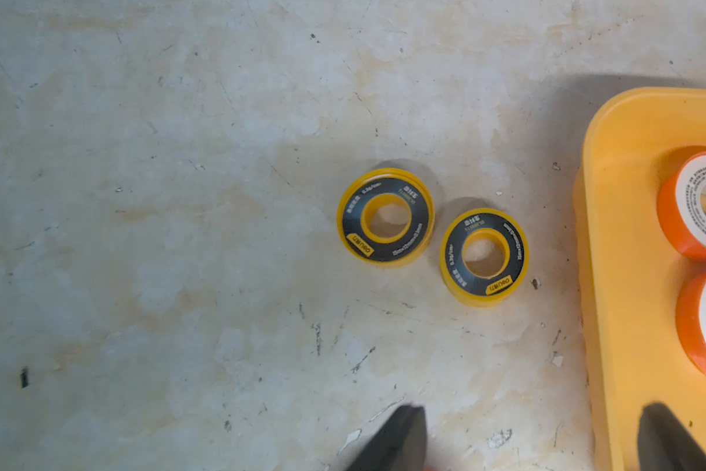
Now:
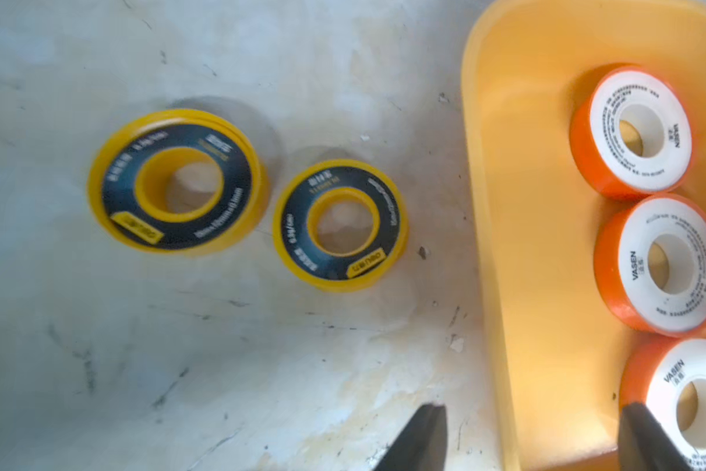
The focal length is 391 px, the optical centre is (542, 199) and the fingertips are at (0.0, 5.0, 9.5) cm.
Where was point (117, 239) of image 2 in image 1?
[348, 250]
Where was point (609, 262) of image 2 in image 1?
[690, 311]
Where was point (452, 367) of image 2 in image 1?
[553, 378]
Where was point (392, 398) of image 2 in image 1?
[507, 394]
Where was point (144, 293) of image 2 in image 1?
[353, 290]
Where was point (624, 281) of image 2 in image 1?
[703, 329]
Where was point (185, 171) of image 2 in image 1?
[383, 209]
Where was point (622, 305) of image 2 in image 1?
[699, 349]
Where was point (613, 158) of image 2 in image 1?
[695, 226]
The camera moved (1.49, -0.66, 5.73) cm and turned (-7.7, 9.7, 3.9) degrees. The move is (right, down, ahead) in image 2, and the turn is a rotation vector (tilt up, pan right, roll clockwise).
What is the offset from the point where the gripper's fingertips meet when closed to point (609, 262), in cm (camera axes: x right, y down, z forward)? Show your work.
In image 1: (690, 311)
Lens distortion: small, but non-square pixels can throw off triangulation
Depth by eye ≈ 20.3 cm
Right of the camera ≈ 3.5 cm
Down from the camera ≈ 3.0 cm
Offset = (right, down, depth) - fingertips = (3.5, 3.0, 20.3) - (0.0, 5.0, 9.5) = (3.5, -2.0, 10.8) cm
Between the fingers? no
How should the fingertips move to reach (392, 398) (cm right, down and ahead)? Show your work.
In image 1: (507, 394)
Lens distortion: small
Corrected for the turn = (507, 394) rotated by (7.7, -9.7, -3.9) degrees = (454, 340)
Disparity in x = 454 - 392 = 62 px
Pixels from centre = 454 - 542 = -88 px
Depth = (focal length * move right - pixels from centre * move ahead) / disparity = (391 * 1.49 - (-88) * 5.73) / 62 = (582.59 - (-504.24)) / 62 = 1086.83 / 62 = 17.5 cm
Right of the camera ≈ -6.7 cm
Down from the camera ≈ 8.4 cm
Offset = (right, down, depth) - fingertips = (-6.7, 8.4, 17.5) - (0.0, 5.0, 9.5) = (-6.7, 3.4, 8.0) cm
Between the fingers? no
